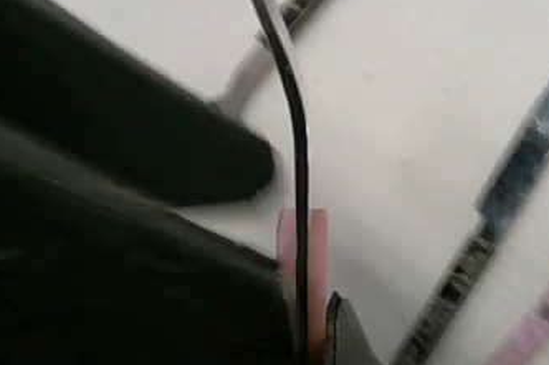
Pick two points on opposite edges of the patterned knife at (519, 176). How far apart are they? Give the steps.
Physical size ≈ 1.7 cm
Opposite edges: (501, 164), (534, 186)
Size in pixels = √((534 - 501)² + (186 - 164)²) = 40 px
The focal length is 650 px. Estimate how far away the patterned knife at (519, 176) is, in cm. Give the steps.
Depth = focal length × physical size / size in pixels = 650 × 1.7 / 40 = 27.6 cm
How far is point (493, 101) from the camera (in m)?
0.281
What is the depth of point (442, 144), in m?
0.291
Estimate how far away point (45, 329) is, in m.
0.079
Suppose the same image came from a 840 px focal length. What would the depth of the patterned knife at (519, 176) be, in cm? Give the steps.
Depth = focal length × physical size / size in pixels = 840 × 1.7 / 40 = 35.7 cm
